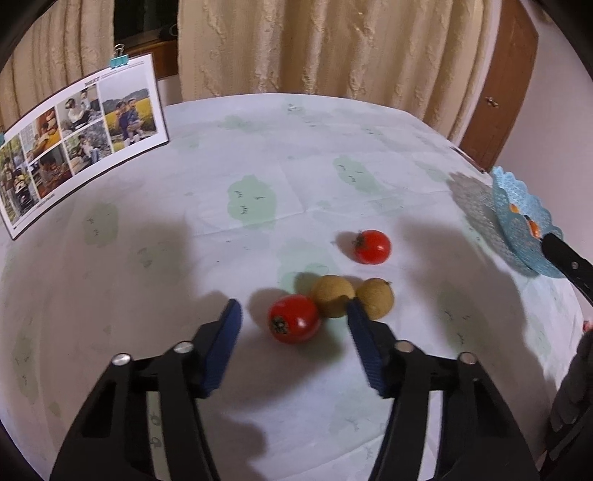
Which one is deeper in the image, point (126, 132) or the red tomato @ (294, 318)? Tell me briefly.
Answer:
Point (126, 132) is further away.
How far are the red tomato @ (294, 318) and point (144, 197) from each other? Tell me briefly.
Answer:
Roughly 190 mm.
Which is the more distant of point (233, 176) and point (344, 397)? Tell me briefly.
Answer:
It would be point (233, 176).
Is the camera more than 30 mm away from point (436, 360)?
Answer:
yes
